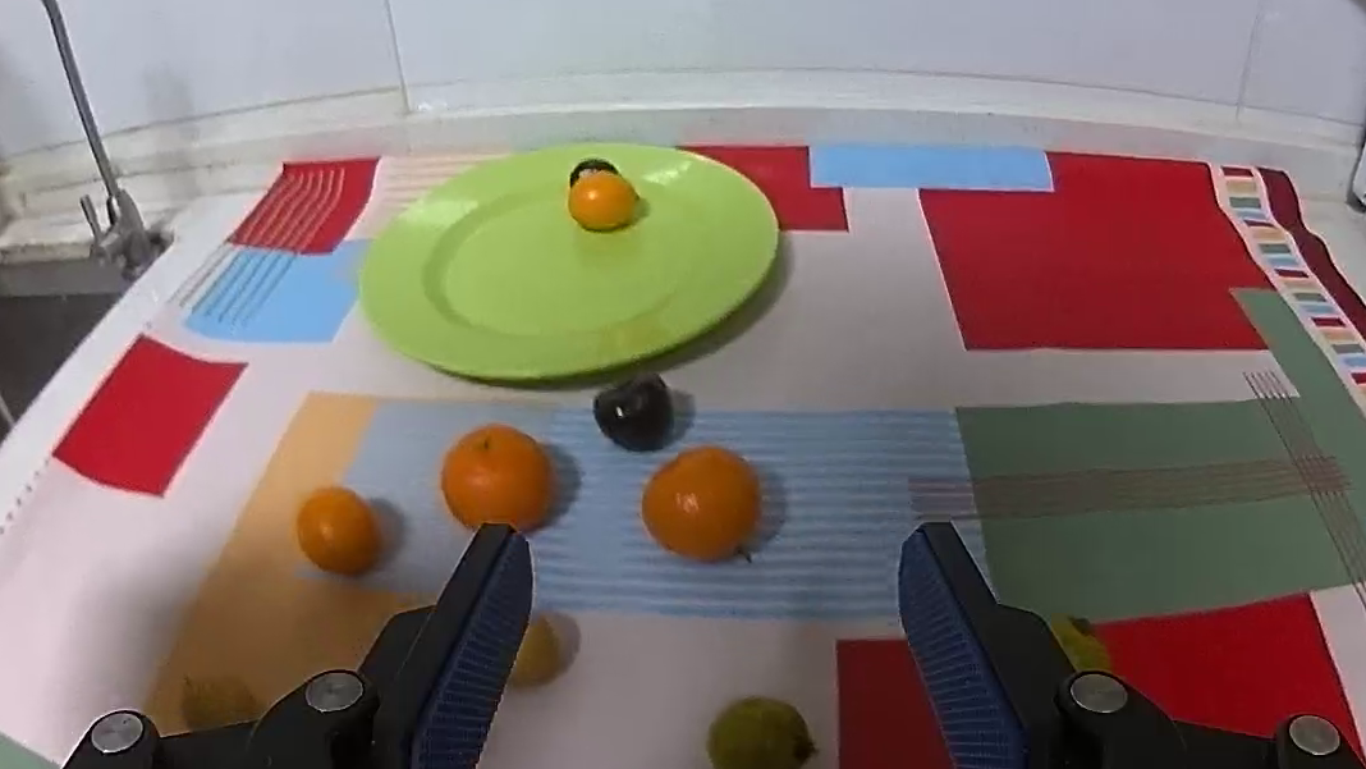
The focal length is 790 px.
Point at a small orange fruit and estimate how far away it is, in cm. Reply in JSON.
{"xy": [700, 506], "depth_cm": 24.6}
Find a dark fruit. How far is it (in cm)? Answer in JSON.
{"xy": [636, 413], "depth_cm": 29.4}
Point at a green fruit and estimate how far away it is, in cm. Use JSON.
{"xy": [764, 742], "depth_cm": 18.9}
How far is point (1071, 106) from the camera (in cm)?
46.6
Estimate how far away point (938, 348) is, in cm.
35.0
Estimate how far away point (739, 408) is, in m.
0.326
